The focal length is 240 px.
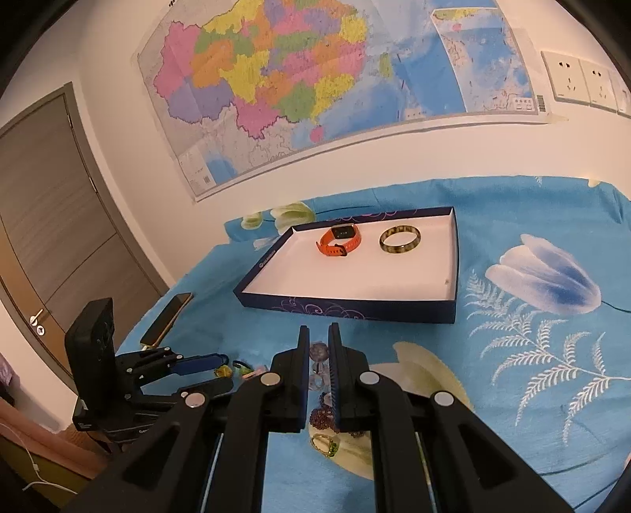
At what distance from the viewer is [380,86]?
302mm

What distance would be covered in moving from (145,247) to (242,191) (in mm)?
988

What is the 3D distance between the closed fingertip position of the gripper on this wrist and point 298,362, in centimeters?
4.2

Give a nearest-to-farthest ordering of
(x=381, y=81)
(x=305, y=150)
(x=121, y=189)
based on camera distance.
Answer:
(x=381, y=81)
(x=305, y=150)
(x=121, y=189)

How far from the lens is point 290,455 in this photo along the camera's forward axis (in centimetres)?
15.8

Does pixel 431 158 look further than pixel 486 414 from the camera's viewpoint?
Yes

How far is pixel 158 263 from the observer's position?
1.24 metres

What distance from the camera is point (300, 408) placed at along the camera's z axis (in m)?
0.07

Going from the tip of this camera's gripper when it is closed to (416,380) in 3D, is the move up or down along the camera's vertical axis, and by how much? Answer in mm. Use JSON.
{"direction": "down", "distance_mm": 52}

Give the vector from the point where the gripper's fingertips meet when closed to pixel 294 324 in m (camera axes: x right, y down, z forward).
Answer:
(-0.028, 0.026, 0.159)

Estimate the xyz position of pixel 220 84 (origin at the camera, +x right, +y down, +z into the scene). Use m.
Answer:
(-0.222, -0.437, 0.400)

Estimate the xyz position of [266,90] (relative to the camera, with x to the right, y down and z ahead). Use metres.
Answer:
(-0.101, -0.369, 0.382)

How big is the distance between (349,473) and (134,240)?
148.7 cm

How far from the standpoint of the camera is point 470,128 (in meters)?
0.28

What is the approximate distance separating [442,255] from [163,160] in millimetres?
878

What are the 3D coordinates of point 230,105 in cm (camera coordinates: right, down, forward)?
(-19.9, -38.7, 43.5)

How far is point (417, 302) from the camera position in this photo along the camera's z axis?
0.664 feet

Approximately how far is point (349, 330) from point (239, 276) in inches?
10.76

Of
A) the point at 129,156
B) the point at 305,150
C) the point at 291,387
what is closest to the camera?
the point at 291,387

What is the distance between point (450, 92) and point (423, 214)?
0.22m

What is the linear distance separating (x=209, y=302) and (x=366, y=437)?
0.36m

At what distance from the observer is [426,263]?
27.9 cm

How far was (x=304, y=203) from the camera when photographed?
0.52 m

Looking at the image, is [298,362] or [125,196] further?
[125,196]

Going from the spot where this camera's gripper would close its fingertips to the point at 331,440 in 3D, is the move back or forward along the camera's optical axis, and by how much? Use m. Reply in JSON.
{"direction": "forward", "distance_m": 0.029}

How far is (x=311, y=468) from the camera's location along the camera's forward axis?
14.3 cm

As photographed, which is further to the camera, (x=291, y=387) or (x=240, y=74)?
(x=240, y=74)
